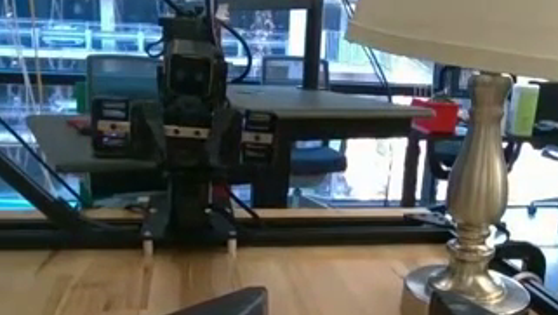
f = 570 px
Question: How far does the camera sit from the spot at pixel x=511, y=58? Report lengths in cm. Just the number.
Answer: 41.6

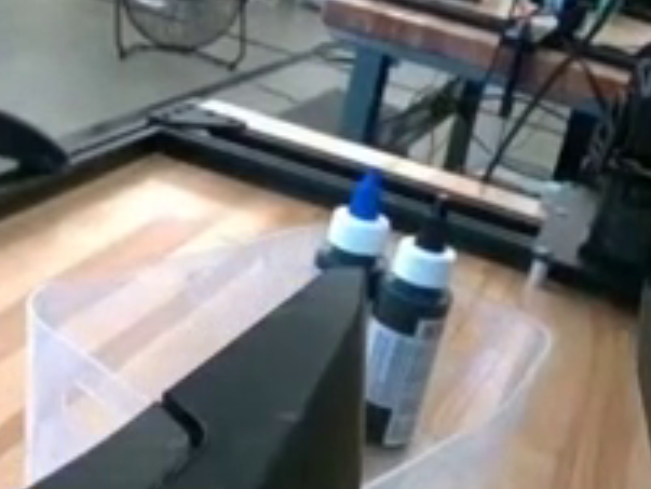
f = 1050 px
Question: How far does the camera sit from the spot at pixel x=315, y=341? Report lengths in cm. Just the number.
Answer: 8.8

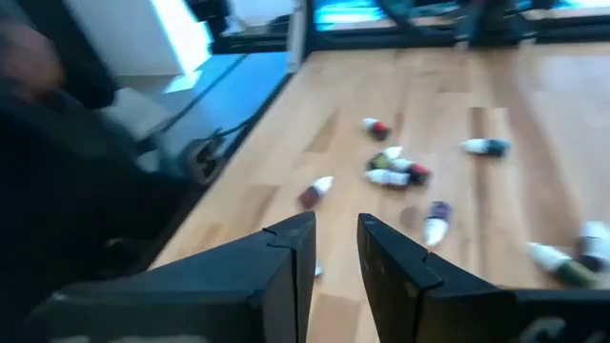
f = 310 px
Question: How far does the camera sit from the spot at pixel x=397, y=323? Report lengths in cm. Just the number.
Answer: 7.1

